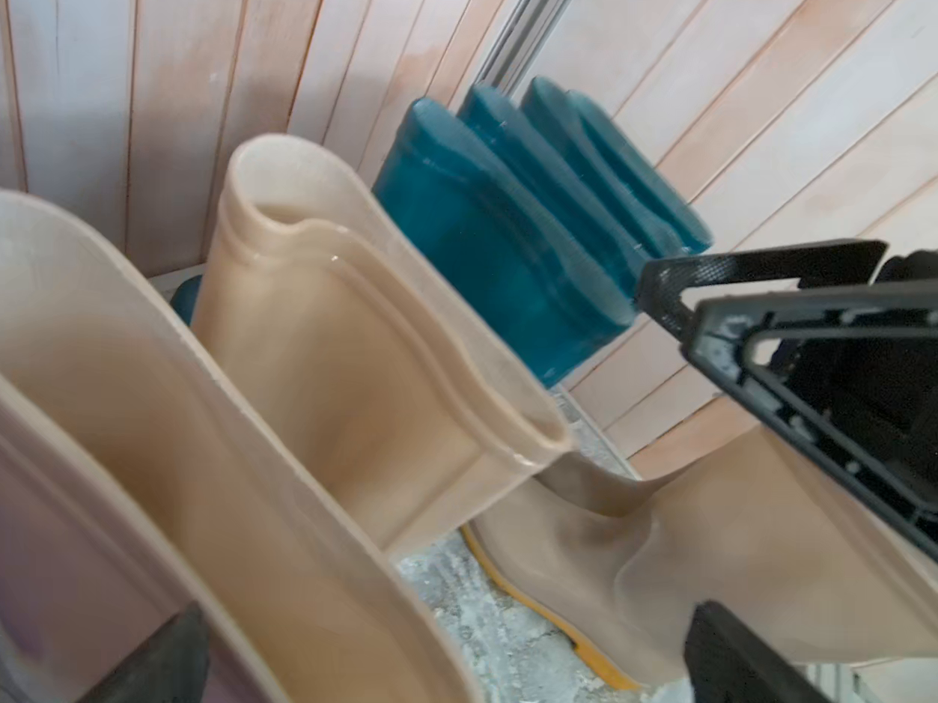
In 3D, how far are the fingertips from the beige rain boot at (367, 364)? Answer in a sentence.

The straight-line distance between the gripper tips and the beige rain boot at (367, 364) is 10.3cm.

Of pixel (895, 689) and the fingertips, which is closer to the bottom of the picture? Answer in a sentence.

Pixel (895, 689) is closer to the bottom edge than the fingertips.

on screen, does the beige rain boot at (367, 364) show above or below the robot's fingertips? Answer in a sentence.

The beige rain boot at (367, 364) appears above the robot's fingertips in the photo.

